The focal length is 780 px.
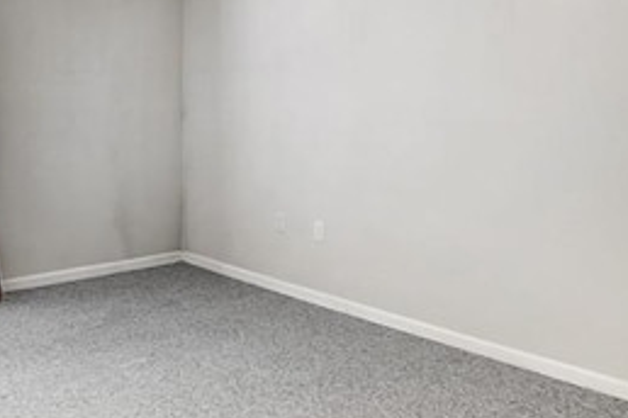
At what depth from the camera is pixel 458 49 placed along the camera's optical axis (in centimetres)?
401

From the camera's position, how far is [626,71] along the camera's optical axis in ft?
11.4

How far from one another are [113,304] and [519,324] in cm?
217

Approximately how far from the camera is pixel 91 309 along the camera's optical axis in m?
4.40

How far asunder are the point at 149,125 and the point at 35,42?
1.05 metres

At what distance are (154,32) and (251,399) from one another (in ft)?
9.74

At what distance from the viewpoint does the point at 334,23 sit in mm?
4542

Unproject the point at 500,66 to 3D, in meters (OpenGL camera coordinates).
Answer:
(0.86, 0.69, -3.86)

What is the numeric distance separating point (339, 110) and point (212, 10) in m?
1.33

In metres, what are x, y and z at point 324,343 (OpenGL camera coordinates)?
(0.03, -0.65, -4.06)

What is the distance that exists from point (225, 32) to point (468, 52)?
187cm

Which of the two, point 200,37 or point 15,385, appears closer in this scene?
point 15,385

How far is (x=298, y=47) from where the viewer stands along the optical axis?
15.6ft

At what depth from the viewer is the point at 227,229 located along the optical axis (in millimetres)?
5370

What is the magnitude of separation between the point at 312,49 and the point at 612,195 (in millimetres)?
1879

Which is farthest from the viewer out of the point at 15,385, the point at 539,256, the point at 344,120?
the point at 344,120

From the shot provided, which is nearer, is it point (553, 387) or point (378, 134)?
point (553, 387)

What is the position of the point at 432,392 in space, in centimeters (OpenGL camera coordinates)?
(46, -74, -351)

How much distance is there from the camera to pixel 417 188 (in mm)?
4269

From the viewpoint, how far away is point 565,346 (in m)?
3.79

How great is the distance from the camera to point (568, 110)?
3.67 m

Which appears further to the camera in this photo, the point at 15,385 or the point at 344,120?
the point at 344,120

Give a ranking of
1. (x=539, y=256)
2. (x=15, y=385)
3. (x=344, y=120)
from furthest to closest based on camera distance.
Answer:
1. (x=344, y=120)
2. (x=539, y=256)
3. (x=15, y=385)
